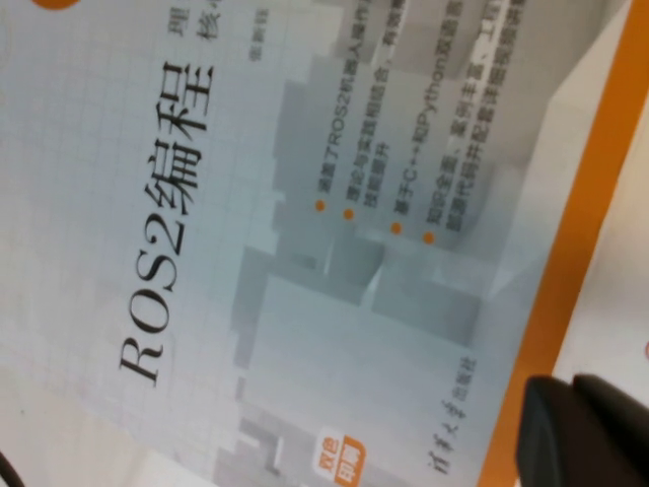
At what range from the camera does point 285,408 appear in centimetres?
15.5

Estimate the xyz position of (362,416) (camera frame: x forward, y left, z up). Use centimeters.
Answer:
(14.6, -1.0, -3.8)

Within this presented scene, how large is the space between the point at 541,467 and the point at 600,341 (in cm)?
5.1

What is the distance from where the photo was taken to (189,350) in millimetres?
167

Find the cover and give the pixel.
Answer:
(305, 255)

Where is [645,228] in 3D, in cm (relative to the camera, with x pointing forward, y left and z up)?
(13.7, -7.1, 0.6)

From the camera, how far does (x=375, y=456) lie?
146 mm

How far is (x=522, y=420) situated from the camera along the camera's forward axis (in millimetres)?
119

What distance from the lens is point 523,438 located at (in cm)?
11.7

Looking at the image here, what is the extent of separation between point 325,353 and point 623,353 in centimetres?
6.8

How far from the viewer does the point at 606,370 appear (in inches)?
5.67

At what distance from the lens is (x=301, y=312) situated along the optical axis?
149mm

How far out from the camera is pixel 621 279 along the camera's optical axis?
140 mm
